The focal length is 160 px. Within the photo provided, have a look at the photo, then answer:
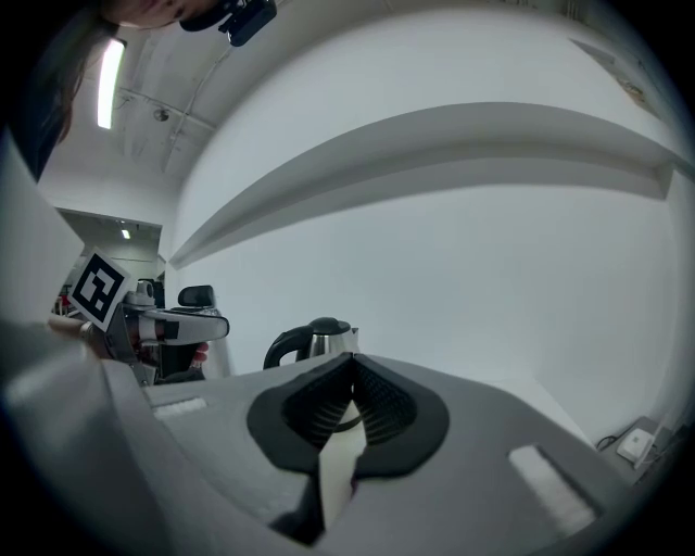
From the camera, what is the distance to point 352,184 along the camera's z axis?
49.2cm

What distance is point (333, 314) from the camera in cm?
50.8

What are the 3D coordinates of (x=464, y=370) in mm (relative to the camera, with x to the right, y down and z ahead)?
(285, 250, 327)

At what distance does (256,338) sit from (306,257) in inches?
20.46

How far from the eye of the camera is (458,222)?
1.153 feet

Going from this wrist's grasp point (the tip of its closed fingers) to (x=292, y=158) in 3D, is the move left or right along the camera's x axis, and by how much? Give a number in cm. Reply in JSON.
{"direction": "left", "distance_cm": 16.5}

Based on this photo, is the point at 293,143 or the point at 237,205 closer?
the point at 293,143

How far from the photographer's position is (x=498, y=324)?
0.30 m

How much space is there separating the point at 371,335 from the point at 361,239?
0.914 ft

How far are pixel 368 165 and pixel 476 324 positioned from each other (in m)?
0.54

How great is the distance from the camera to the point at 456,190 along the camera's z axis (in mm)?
353

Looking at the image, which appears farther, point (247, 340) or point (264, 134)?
point (247, 340)

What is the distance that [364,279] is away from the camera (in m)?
0.46

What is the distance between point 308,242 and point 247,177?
1.261 feet

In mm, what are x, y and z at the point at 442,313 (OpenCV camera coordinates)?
(223, 101, 363)

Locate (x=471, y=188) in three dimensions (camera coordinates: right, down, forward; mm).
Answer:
(307, -213, 334)

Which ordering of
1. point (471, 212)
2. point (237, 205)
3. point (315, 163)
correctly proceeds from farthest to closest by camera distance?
point (237, 205) → point (315, 163) → point (471, 212)

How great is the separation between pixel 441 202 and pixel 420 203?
54 mm

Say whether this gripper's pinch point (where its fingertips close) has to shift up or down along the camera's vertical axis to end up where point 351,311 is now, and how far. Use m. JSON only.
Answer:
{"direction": "down", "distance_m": 0.064}

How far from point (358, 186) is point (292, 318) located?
53.1 cm

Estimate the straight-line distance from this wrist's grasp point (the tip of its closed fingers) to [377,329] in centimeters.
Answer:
35.9

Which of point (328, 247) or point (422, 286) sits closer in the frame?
point (422, 286)

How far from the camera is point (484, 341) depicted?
30.9cm

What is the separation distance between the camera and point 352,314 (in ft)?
1.57

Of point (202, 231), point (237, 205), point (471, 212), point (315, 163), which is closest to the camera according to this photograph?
point (471, 212)

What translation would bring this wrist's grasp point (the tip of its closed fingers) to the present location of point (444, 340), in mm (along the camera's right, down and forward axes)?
(239, 117, 250)

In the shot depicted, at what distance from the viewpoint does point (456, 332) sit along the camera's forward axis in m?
0.34
